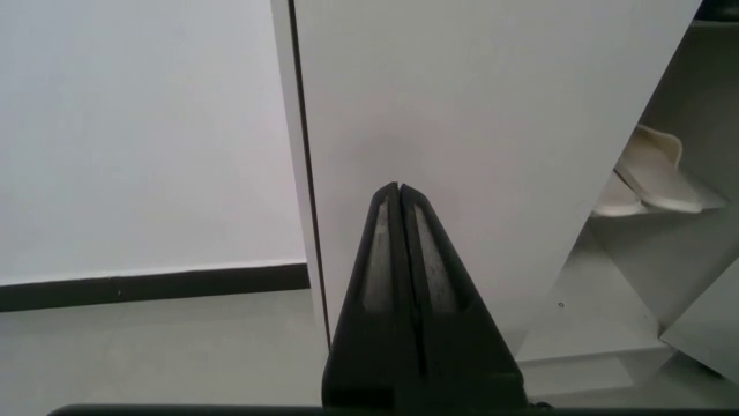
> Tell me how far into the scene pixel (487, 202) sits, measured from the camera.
30.3 centimeters
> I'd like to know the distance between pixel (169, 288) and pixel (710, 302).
84.4 centimeters
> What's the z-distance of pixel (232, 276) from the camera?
72.5 centimeters
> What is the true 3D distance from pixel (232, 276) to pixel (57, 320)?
33.8 centimeters
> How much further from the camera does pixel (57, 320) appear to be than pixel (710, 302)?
24.7 centimeters
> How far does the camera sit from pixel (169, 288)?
72.4 centimeters
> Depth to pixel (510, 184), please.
29.5 centimeters
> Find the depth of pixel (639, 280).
59.2 centimeters
